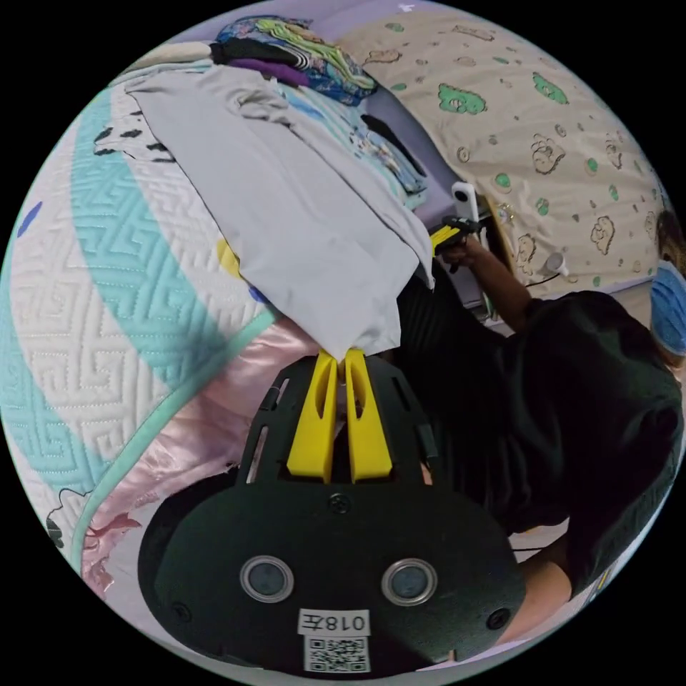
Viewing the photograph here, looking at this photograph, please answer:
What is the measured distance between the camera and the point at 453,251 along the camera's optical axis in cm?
36.7

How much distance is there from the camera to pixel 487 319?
97.4 cm

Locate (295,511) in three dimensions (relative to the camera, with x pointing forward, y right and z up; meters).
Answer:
(0.044, -0.014, -0.045)

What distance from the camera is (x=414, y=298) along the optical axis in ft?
1.481

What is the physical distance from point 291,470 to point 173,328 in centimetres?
14.3

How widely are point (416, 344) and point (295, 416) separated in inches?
14.73

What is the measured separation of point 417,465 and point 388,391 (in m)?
0.038

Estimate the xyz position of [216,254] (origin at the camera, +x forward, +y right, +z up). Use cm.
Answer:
(14.6, -11.5, 8.5)

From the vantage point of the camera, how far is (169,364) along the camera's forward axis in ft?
0.398

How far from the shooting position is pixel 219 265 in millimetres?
149

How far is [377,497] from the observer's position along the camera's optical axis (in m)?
0.048

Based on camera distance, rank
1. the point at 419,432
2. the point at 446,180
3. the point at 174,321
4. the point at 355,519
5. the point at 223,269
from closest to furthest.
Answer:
the point at 355,519 → the point at 419,432 → the point at 174,321 → the point at 223,269 → the point at 446,180

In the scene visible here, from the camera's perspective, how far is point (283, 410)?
3.22 inches

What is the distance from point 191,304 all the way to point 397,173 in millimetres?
919

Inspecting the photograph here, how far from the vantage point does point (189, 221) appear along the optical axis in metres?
0.120

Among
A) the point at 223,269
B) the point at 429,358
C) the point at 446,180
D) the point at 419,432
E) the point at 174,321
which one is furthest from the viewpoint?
the point at 446,180

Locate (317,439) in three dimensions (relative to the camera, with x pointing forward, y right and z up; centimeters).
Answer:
(7.2, -1.1, -3.4)

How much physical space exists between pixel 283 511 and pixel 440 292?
20.26 inches

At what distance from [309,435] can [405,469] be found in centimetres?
3.8

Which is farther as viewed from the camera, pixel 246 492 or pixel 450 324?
pixel 450 324

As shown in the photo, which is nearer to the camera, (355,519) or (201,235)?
(355,519)

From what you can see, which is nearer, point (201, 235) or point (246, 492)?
point (246, 492)

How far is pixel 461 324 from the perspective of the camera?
0.399 metres
